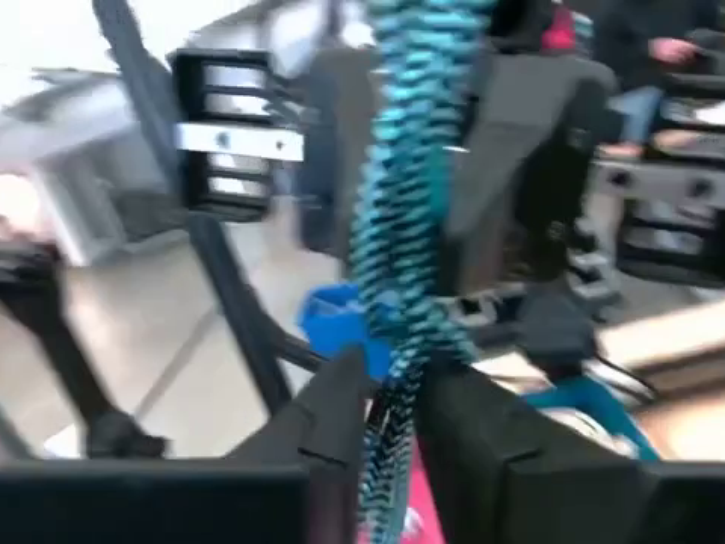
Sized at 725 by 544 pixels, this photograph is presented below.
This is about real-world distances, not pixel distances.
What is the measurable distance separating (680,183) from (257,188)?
13.0cm

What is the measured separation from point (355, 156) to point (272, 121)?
4.7 cm

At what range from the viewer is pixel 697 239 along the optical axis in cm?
14.9

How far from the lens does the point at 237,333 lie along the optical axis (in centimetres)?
57.8

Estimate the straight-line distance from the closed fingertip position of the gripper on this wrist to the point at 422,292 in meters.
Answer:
0.023

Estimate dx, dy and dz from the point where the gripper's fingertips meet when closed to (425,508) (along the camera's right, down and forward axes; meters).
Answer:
(0.068, 0.256, 0.457)

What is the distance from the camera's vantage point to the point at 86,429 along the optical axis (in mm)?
637

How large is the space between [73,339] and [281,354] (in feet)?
0.955

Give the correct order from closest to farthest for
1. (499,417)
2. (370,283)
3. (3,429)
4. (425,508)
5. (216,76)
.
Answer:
1. (499,417)
2. (370,283)
3. (216,76)
4. (425,508)
5. (3,429)

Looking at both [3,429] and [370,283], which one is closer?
[370,283]

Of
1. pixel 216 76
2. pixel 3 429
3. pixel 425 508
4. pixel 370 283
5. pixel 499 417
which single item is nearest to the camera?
pixel 499 417

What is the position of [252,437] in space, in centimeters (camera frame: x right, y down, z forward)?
(-1.4, 2.2, 6.3)

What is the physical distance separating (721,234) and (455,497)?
0.408 feet

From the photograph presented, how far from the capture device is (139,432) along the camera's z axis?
0.673 m

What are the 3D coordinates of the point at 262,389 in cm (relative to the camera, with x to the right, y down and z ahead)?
(-12.7, 14.7, 60.4)

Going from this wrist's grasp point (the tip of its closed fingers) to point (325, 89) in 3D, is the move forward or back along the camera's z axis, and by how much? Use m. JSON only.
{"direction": "forward", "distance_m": 0.027}

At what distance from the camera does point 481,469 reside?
0.212ft

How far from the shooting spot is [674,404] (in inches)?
24.17

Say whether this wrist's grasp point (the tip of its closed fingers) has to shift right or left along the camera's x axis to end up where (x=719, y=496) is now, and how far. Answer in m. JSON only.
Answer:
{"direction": "right", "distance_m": 0.021}

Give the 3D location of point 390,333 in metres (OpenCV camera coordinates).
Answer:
(0.005, 0.012, 0.093)

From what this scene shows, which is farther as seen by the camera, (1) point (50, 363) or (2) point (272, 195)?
(1) point (50, 363)

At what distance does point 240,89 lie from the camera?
16.2 cm

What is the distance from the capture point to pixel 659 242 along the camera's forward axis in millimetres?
152

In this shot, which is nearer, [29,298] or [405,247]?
[405,247]

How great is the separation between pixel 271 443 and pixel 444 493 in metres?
0.034

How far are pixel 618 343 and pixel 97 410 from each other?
75.8 centimetres

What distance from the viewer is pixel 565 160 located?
130 millimetres
